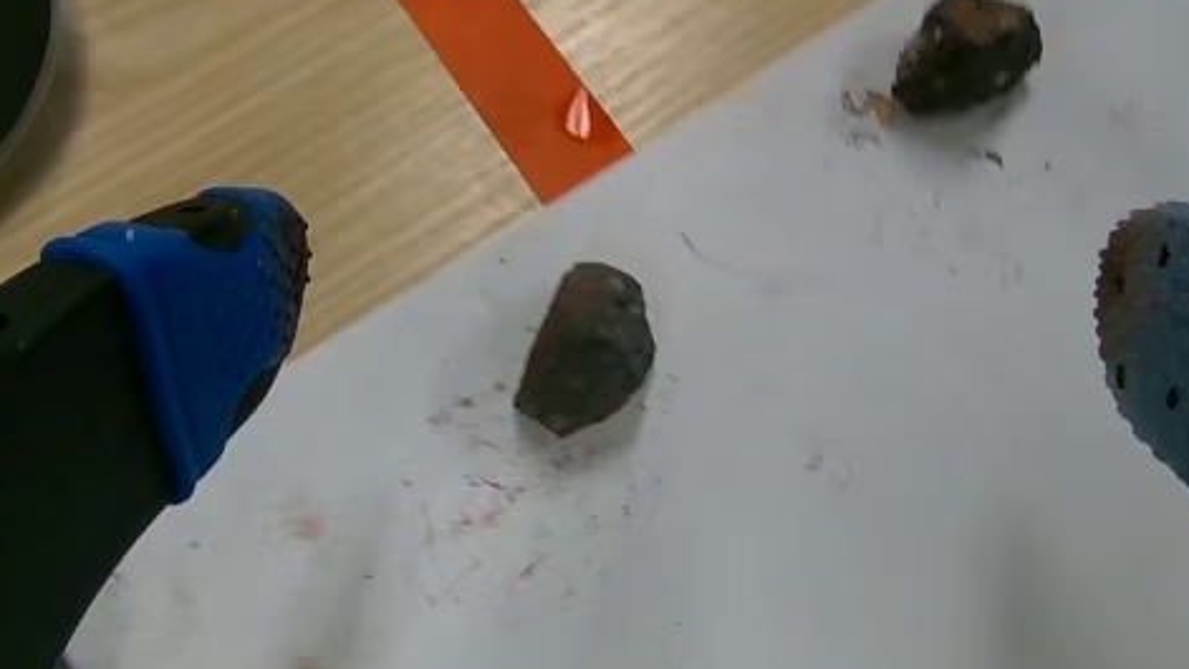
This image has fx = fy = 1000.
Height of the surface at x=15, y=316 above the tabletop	9.2 cm
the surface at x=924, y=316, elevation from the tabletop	0.0 cm
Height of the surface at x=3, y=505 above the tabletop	9.1 cm
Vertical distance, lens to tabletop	16.7 cm
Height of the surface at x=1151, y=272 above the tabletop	7.2 cm
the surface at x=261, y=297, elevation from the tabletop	6.9 cm
